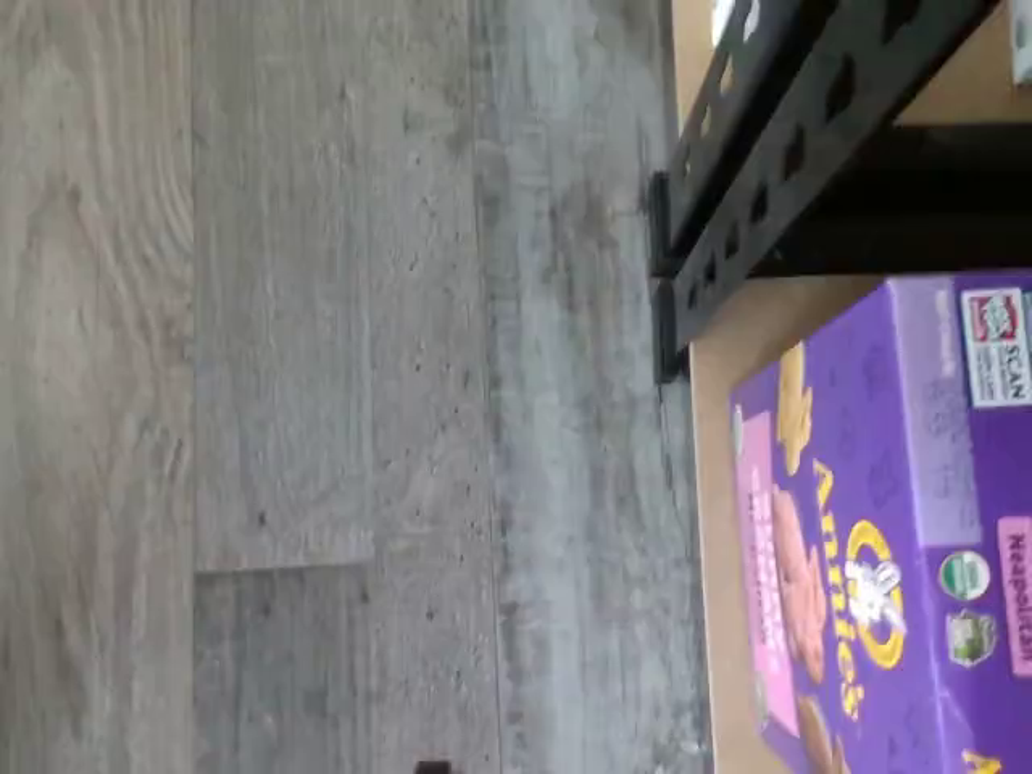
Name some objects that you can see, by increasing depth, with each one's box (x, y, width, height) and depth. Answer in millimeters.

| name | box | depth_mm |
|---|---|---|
| purple cracker box | [732, 271, 300, 503] | 219 |
| black metal shelf | [650, 0, 382, 381] | 234 |
| black metal shelf | [650, 0, 185, 277] | 283 |

